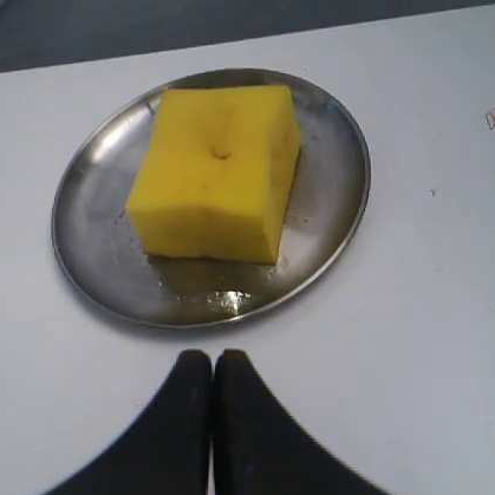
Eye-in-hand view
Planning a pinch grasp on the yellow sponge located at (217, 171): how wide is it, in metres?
around 0.122 m
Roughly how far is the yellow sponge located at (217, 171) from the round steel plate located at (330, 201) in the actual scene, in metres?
around 0.094 m
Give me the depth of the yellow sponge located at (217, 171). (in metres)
around 0.414 m
